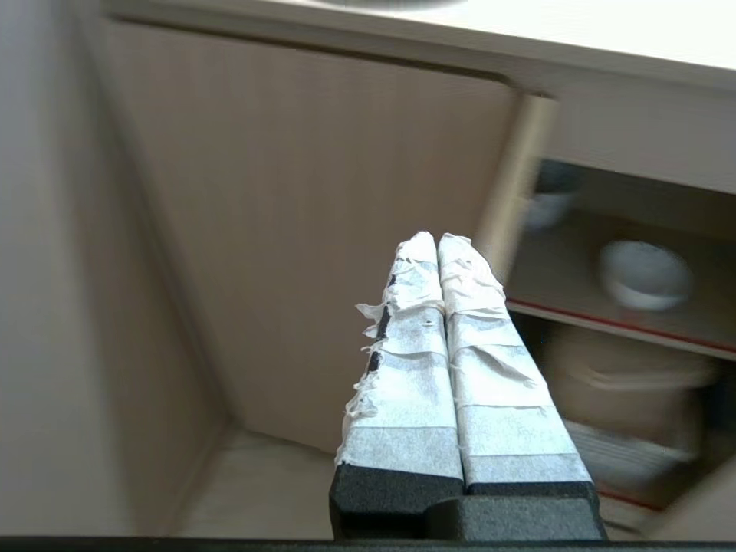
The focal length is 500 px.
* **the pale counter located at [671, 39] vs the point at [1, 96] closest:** the pale counter located at [671, 39]
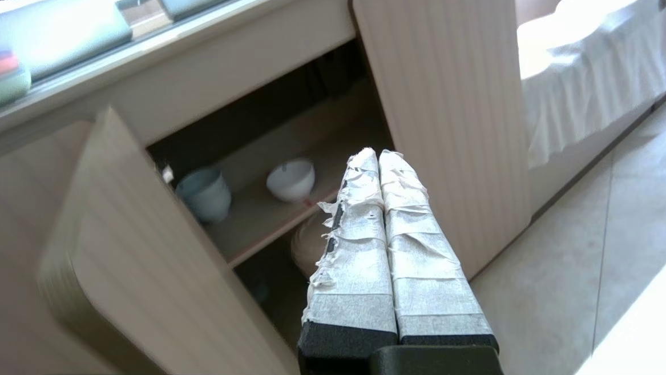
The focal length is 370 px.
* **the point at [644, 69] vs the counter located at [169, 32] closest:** the counter located at [169, 32]
